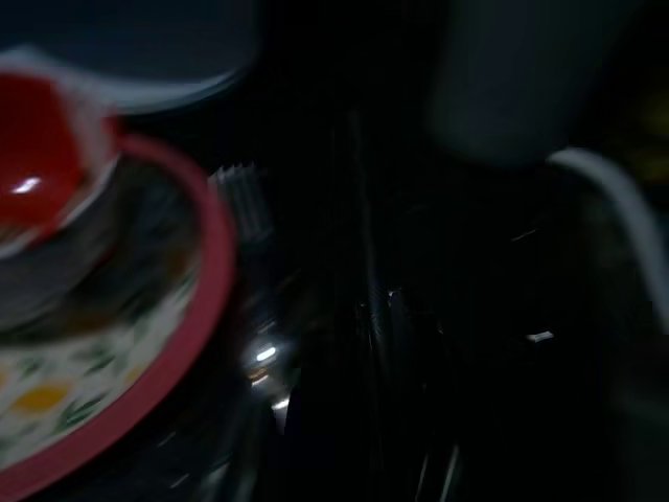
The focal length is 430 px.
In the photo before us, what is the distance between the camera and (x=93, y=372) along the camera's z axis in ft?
0.584

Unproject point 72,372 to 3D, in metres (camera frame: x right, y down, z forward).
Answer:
(-0.112, 0.052, 0.178)

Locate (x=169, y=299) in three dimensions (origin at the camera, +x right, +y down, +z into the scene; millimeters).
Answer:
(-81, 24, 204)

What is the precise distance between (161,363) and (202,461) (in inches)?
1.69

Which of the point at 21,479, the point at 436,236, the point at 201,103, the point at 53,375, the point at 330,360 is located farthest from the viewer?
the point at 201,103

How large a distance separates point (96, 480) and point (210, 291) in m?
0.086

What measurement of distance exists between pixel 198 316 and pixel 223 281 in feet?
0.069

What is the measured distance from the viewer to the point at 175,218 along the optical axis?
0.765 feet

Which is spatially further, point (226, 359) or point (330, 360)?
point (226, 359)

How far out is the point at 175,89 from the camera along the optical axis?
309 millimetres

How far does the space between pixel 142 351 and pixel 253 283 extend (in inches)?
2.56

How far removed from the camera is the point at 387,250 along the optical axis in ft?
0.861

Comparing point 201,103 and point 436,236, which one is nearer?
point 436,236

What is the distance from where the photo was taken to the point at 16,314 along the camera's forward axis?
15.8cm

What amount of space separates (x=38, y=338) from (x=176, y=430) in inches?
2.94

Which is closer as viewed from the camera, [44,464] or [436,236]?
[44,464]

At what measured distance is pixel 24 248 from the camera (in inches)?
5.57

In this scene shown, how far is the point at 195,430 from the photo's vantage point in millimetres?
175

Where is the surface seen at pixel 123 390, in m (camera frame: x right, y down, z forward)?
(-0.088, 0.057, 0.173)

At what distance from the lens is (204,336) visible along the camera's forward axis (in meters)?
0.187

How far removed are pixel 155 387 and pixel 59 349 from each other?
51 mm

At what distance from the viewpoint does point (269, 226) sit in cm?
25.9

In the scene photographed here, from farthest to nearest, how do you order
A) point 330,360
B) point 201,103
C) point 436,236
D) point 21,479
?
point 201,103
point 436,236
point 21,479
point 330,360
